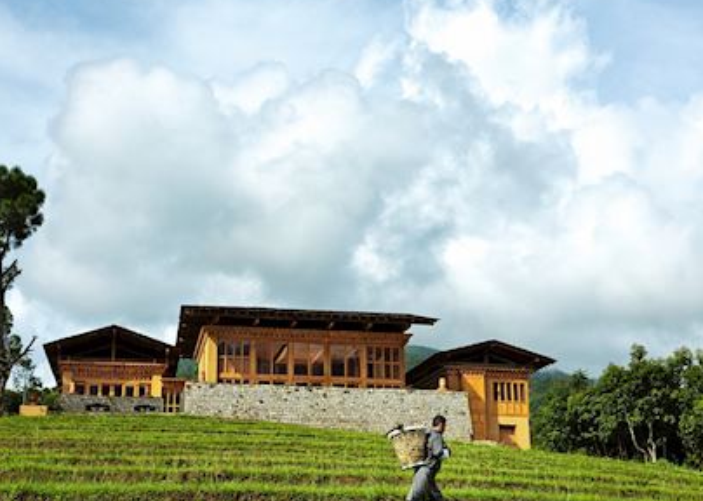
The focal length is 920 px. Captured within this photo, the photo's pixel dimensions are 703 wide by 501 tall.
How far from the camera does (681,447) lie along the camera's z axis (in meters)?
59.5

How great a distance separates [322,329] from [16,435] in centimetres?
2082

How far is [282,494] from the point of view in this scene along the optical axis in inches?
717

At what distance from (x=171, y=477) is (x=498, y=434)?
99.0ft

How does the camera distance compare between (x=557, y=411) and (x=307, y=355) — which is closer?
(x=307, y=355)

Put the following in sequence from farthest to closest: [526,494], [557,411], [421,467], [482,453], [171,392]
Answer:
[557,411]
[171,392]
[482,453]
[526,494]
[421,467]

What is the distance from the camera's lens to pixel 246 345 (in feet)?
154

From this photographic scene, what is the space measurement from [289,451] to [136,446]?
455 centimetres

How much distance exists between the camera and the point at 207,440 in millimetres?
29256

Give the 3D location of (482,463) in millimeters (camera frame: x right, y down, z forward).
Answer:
(3950, 6428, 27307)

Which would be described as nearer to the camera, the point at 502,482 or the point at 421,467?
the point at 421,467

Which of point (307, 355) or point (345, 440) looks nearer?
point (345, 440)

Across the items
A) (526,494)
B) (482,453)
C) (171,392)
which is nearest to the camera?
(526,494)

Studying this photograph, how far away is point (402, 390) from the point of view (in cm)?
4457

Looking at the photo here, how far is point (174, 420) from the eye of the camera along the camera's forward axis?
37442 mm

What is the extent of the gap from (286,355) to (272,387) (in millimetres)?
3727

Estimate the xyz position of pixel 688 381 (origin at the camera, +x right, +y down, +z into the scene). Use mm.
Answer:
(20410, 8009, 55454)

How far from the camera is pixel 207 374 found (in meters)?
47.8

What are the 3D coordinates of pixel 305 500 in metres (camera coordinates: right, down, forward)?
(-0.92, 4.99, 18.02)

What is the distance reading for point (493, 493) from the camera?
19.9 metres

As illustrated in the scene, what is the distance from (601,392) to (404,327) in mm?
18958

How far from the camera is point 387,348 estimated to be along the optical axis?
48.2 m

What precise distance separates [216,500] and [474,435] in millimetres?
30706
